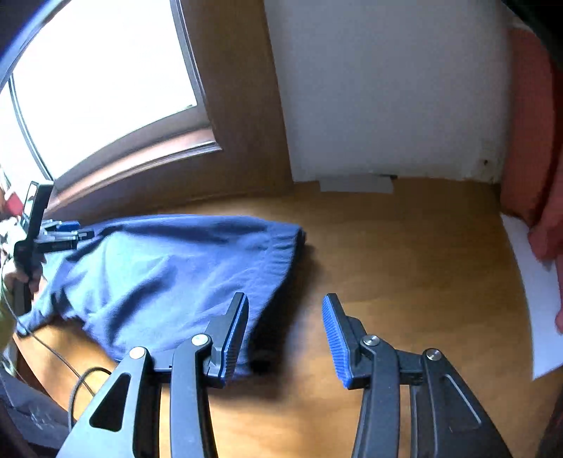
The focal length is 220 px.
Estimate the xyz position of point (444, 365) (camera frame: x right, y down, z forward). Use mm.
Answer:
(61, 47, 53)

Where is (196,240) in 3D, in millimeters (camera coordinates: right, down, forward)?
(-112, 3, 266)

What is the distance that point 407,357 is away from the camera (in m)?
0.066

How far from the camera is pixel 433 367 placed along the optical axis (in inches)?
2.14

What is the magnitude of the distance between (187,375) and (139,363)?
2.2 centimetres

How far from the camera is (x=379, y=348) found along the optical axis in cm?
6.9

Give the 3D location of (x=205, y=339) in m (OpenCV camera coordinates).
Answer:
(-0.030, 0.039, 0.074)

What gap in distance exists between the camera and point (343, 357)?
70 mm

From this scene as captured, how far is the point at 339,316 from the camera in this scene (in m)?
0.092

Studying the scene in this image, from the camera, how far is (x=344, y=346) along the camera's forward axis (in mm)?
74

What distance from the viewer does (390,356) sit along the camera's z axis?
6.4 centimetres

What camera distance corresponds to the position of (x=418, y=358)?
0.064 meters

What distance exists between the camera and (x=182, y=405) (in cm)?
4.3
